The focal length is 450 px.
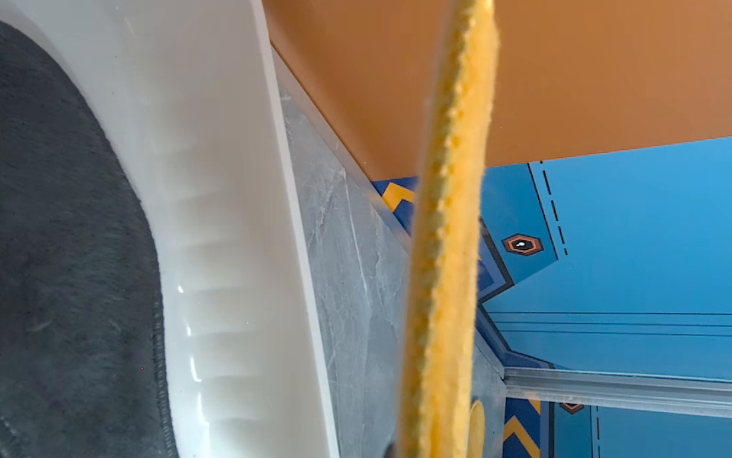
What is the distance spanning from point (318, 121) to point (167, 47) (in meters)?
0.16

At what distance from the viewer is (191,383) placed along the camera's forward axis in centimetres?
24.3

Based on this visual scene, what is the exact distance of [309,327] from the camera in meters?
0.22

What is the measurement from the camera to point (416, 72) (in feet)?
1.07

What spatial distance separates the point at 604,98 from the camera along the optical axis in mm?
299

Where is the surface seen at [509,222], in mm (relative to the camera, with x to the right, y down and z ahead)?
(152, -7, 458)

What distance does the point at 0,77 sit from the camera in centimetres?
16.7

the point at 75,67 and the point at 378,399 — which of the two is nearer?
the point at 75,67

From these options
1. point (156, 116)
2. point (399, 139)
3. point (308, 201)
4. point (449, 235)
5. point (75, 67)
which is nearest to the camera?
point (449, 235)

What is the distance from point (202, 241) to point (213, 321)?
39 mm

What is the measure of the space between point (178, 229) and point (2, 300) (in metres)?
0.08

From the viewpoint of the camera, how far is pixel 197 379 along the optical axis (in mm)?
244

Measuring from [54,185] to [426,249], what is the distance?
6.44 inches

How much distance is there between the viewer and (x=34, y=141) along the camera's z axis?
0.17 meters

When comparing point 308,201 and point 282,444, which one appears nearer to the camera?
point 282,444

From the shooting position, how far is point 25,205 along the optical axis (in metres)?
0.17

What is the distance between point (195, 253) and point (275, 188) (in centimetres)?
5.7

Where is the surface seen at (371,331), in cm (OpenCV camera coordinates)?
(0.7, 8.5, 40.9)

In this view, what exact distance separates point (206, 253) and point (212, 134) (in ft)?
0.18

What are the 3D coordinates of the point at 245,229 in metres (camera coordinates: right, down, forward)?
(-0.056, 0.000, 0.224)

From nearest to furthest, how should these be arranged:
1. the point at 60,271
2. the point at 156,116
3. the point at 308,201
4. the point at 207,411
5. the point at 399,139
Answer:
the point at 60,271, the point at 156,116, the point at 207,411, the point at 308,201, the point at 399,139

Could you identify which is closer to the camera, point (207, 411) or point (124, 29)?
point (124, 29)

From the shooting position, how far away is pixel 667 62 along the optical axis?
26.4 cm
